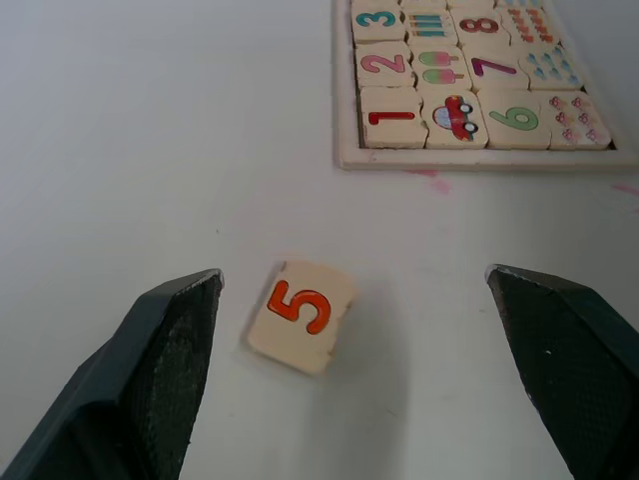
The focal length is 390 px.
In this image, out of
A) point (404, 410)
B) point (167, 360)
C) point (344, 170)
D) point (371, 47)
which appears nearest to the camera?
point (167, 360)

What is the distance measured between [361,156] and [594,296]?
110 mm

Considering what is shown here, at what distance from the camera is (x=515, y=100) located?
182 millimetres

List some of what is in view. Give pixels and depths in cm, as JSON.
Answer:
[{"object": "tile", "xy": [301, 315], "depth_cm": 12.9}]

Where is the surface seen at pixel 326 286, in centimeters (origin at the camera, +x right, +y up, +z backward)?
(0.2, -1.6, -13.5)

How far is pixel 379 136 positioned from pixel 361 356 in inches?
3.64

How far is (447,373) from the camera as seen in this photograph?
0.125 metres

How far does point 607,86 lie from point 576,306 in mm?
185

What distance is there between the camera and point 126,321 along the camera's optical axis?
0.068 metres

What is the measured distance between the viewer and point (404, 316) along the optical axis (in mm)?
135

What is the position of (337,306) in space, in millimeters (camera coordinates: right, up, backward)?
(6, -22, -131)

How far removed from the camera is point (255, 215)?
15.5cm

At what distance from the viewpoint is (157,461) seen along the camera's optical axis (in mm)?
63

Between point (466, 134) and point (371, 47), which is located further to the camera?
point (371, 47)

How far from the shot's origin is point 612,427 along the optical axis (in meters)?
0.061

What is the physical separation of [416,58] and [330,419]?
0.172 metres

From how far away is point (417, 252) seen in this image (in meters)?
0.147

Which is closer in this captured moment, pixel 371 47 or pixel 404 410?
pixel 404 410
